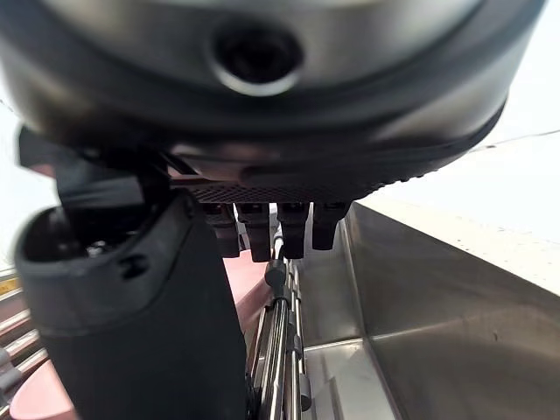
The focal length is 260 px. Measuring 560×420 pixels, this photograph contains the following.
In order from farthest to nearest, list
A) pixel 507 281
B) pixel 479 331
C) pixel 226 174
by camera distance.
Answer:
pixel 479 331, pixel 507 281, pixel 226 174

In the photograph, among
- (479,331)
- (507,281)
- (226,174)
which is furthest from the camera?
(479,331)

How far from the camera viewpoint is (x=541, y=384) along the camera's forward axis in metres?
0.097

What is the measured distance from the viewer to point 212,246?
0.066 m

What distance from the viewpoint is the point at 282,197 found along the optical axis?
8.3 centimetres

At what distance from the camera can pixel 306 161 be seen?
5.8 cm

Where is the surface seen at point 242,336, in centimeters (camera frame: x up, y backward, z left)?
(-3.2, -7.3, 1.0)

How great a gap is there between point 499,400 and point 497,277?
73 millimetres

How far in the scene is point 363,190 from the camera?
0.254 feet

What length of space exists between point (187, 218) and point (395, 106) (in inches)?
1.94

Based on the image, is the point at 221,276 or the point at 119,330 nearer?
the point at 119,330

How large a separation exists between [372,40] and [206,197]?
0.059 m

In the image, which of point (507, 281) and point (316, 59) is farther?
point (507, 281)

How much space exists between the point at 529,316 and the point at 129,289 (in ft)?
0.404

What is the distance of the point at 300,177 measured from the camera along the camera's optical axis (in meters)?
0.065

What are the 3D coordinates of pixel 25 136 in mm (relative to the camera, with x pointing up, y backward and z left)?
(17, -54, 52)

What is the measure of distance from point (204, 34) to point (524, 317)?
0.421 ft

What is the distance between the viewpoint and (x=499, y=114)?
62 millimetres

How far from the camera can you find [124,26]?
3.9cm

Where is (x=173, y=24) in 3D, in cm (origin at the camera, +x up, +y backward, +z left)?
(2.9, -3.9, 1.6)

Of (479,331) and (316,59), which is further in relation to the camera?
(479,331)

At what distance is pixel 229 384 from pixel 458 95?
8.0cm

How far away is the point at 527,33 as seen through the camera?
0.045 meters
